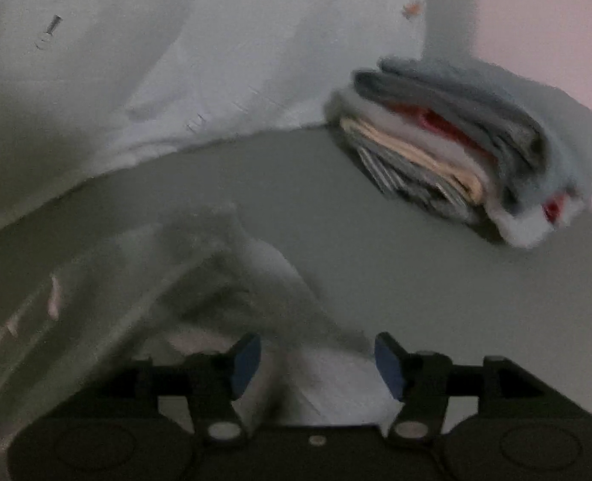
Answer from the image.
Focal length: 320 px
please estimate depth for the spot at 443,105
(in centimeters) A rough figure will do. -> It's 32 centimeters away.
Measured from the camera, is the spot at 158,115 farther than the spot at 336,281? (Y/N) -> Y
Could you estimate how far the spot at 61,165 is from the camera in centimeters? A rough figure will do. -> It's 39 centimeters away.
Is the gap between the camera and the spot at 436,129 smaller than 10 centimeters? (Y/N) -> N
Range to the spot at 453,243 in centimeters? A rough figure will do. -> Roughly 31 centimeters from the viewpoint.
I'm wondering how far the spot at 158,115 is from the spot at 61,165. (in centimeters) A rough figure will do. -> Approximately 17 centimeters.
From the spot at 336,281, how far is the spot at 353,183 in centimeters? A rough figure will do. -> My estimate is 16 centimeters.
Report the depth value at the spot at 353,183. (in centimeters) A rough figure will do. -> About 39 centimeters.
